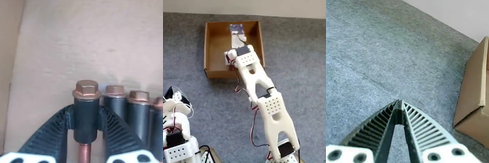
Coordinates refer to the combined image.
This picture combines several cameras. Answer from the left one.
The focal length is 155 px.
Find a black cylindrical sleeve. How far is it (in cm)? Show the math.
Position in the image: (85, 108)
Edge pixels: (74, 120), (97, 121)
Apparent span = √((97 - 74)² + (121 - 120)²) = 23 px
Real span ≈ 1.7 cm
Depth = focal length · real span / apparent span = 155 · 1.7 / 23 = 11.5 cm
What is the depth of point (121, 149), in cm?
8.1
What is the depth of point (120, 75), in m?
0.15
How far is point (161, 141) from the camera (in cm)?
12.9
